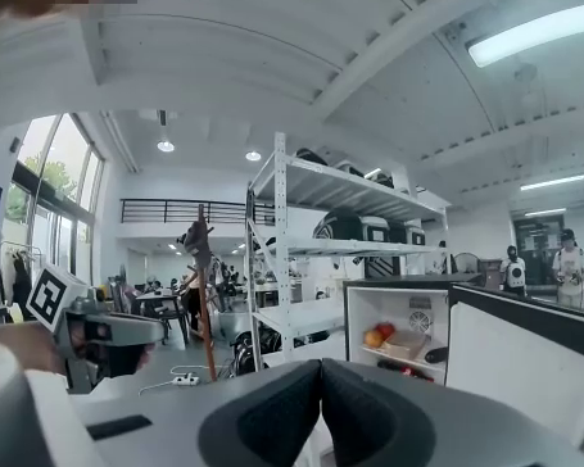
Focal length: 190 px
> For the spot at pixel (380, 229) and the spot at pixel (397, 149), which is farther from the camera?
the spot at pixel (397, 149)
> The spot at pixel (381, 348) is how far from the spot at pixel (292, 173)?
~97 cm
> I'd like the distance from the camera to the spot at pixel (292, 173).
~110 cm
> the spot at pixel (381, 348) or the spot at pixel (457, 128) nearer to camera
the spot at pixel (381, 348)
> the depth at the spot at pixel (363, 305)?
~68 cm
